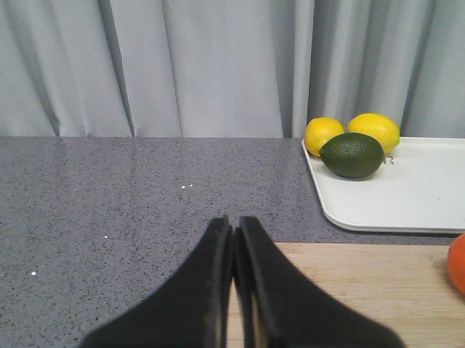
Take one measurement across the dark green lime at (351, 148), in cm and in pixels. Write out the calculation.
True span ≈ 6.3 cm
Opposite edges: (351, 133), (351, 177)
Span in the image = 177 - 133 = 44 px
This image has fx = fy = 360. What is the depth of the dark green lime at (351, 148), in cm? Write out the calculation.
Distance from the camera = focal length · true span / span in the image = 360 · 6.3 / 44 = 51.5 cm
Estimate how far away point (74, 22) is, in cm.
57.2
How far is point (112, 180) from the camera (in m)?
0.525
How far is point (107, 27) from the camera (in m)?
0.589
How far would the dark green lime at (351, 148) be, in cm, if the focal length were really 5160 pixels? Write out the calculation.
Distance from the camera = focal length · true span / span in the image = 5160 · 6.3 / 44 = 738.8 cm
